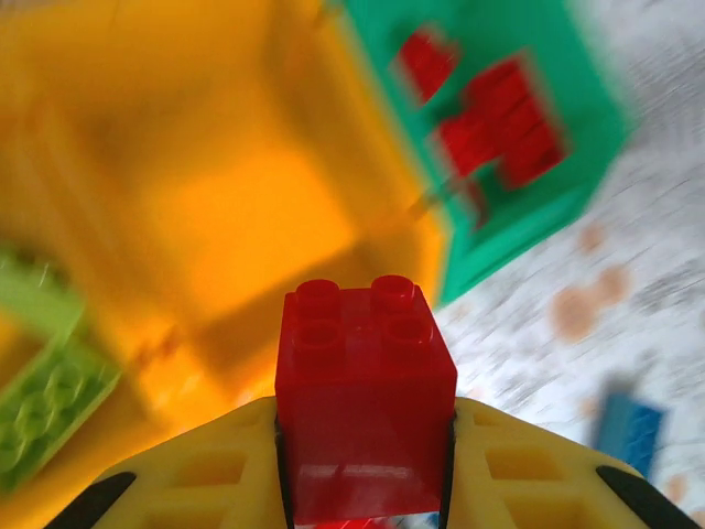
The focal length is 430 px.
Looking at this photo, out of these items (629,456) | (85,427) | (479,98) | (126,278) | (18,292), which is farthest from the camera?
(629,456)

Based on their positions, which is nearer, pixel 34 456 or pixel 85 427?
pixel 34 456

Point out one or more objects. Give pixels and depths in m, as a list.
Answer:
- red brick [367, 386]: 0.074 m

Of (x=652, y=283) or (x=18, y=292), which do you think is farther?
(x=652, y=283)

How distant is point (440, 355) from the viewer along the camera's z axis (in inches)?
3.10

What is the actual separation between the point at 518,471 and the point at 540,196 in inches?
8.45

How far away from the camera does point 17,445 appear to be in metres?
0.182

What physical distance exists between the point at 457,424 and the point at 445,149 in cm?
19.6

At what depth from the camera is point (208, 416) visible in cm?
17.0

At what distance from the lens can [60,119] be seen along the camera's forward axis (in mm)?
150

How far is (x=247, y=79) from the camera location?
0.234 metres

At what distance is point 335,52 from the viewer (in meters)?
0.172

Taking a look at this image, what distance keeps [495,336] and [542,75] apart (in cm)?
15.8

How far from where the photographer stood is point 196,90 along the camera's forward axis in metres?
0.226

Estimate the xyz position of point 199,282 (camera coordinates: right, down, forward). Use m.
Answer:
(-0.082, 0.009, 0.223)

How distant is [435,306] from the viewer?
0.750 feet

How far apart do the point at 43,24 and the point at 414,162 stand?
14.0 centimetres

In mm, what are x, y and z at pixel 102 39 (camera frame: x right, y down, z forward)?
(-97, -87, 163)
